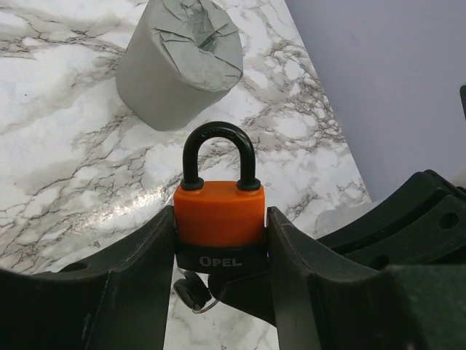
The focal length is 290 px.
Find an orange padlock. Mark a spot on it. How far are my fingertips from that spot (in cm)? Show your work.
Where the fingertips would meet: at (222, 214), depth ≈ 14.9 cm
Orange padlock: at (219, 214), depth ≈ 12.9 cm
Ahead = object depth - fingertip depth = 12.9 - 14.9 = -2.0 cm
Right of the fingertips ≈ -0.1 cm
Down from the fingertips ≈ -0.2 cm
Straight-line distance = sqrt(ahead^2 + right^2 + down^2) = sqrt((-2.0)^2 + (-0.1)^2 + (-0.2)^2) = 2.0 cm
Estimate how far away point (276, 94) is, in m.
0.492
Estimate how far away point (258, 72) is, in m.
0.480
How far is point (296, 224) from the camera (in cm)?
43.9
